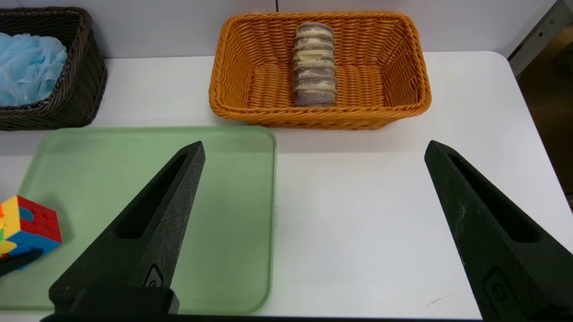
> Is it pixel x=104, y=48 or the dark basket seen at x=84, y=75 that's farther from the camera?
Pixel x=104, y=48, by depth.
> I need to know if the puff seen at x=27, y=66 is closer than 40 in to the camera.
yes
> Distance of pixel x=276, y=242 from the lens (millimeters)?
388 mm from the camera.
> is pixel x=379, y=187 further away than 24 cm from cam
yes
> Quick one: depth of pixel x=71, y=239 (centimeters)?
Pixel x=71, y=239 sits about 40.0 cm away.
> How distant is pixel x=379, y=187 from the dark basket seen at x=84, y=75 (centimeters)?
~48.0 cm
